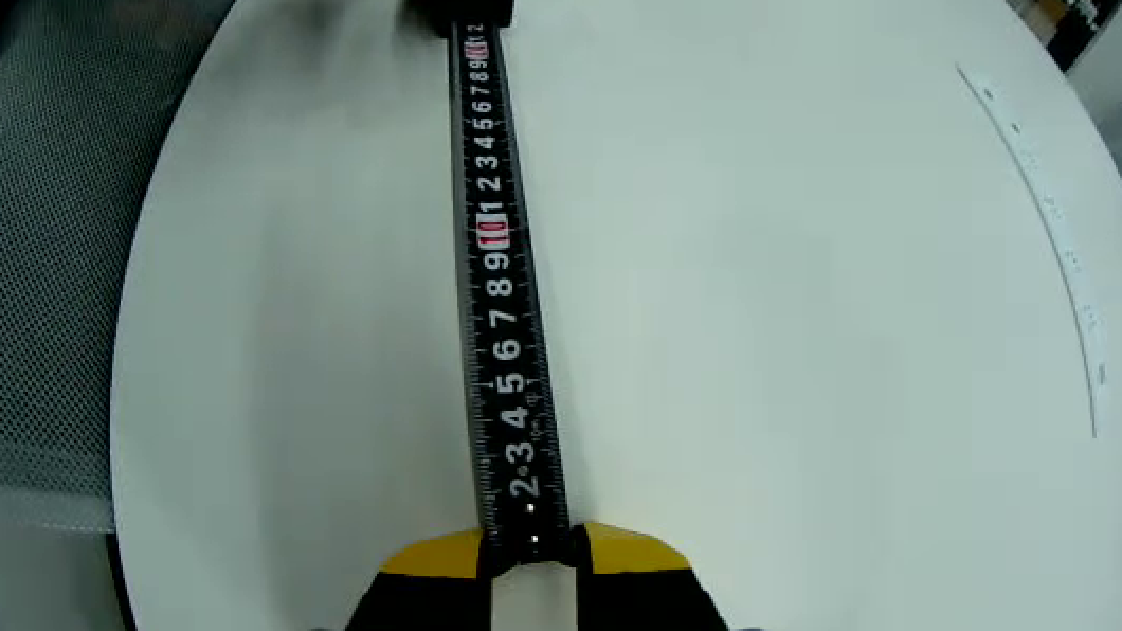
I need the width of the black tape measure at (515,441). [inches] 0.8 in.
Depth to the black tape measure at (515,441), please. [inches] 4.5 in.
